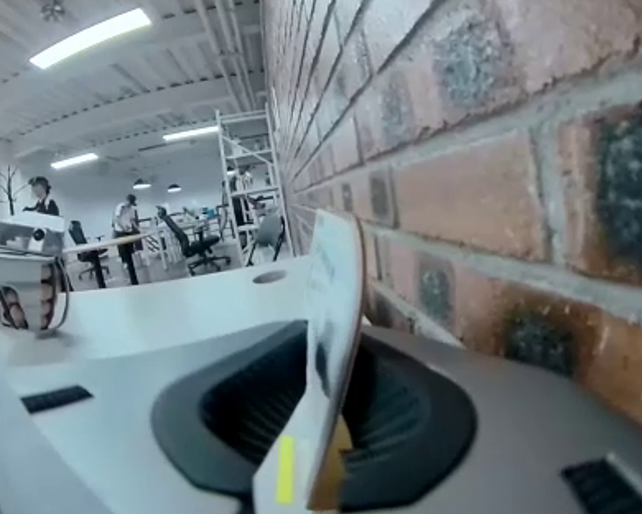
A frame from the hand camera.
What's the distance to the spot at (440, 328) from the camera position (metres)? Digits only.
0.161

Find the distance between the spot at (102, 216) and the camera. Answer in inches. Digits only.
149.9

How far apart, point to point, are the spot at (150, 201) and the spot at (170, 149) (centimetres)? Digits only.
100.9

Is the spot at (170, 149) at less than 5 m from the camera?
yep

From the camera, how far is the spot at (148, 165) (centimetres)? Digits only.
359.7

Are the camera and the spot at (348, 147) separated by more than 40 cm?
nope

